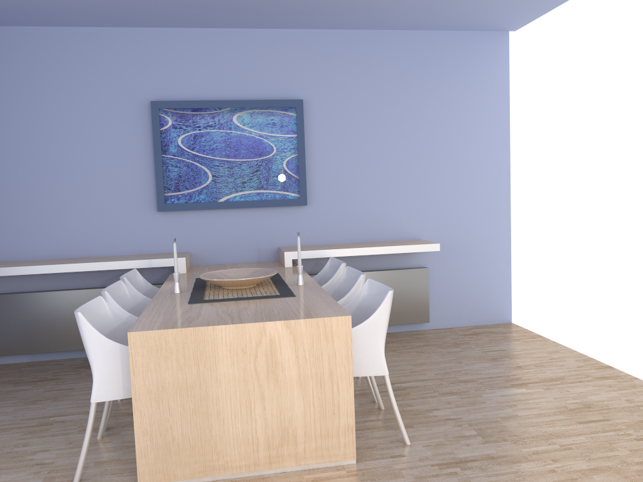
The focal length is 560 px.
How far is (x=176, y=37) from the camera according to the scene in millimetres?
4590

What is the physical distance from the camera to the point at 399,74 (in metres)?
4.93

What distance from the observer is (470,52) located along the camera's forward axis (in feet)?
16.5

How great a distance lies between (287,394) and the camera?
258cm

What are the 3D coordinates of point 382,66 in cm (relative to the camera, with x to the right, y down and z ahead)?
(54, -153, 490)

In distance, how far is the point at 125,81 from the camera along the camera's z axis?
455 cm

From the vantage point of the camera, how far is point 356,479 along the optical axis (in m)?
2.51

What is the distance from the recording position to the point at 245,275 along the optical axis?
147 inches

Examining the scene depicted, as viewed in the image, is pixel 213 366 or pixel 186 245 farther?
pixel 186 245

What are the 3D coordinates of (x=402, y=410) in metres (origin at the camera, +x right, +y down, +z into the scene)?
(0.47, 1.00, 3.28)

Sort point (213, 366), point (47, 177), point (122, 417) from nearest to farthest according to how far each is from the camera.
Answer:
point (213, 366)
point (122, 417)
point (47, 177)

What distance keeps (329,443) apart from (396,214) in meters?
2.75

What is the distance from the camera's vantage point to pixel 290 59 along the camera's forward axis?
15.6 feet

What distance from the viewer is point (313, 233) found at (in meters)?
4.91

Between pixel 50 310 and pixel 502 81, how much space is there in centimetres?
439

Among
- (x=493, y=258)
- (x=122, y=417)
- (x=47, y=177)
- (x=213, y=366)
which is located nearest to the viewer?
(x=213, y=366)

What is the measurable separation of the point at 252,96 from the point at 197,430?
3041 mm

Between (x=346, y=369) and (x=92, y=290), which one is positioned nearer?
(x=346, y=369)

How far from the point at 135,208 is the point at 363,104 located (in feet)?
7.04

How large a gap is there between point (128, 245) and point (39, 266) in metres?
0.73

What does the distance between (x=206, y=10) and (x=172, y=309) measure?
2.47 meters

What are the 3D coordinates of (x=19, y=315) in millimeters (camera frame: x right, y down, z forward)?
(-2433, 599, 4480)

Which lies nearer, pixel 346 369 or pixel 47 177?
pixel 346 369
